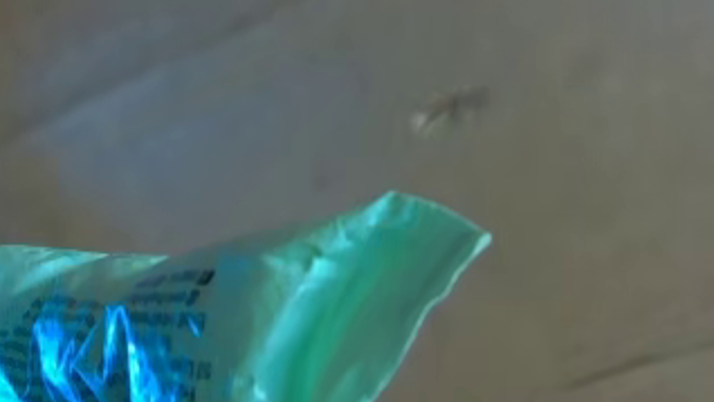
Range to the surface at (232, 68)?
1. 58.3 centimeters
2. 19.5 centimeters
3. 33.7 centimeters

2

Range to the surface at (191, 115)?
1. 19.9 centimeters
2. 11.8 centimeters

1

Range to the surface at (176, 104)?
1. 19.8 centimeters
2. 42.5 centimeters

1

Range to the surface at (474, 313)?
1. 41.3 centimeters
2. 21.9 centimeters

2

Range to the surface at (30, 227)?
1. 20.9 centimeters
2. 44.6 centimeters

1

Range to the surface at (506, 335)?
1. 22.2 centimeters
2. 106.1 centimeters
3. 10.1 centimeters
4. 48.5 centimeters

1

